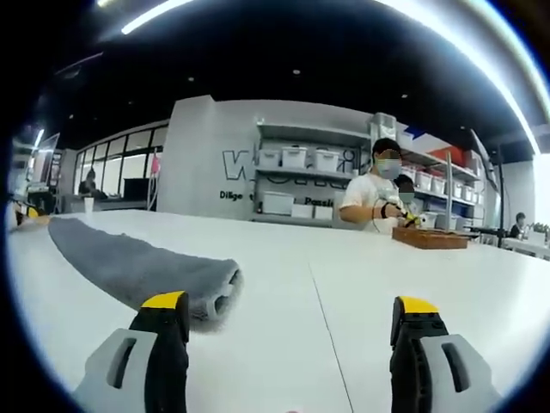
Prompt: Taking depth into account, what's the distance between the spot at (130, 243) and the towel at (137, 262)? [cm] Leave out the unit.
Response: 12.4

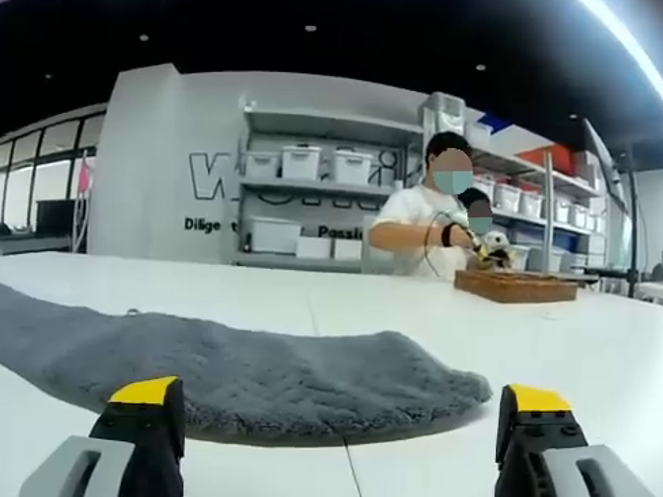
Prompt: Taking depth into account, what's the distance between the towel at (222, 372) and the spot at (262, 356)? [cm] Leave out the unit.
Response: 4.7

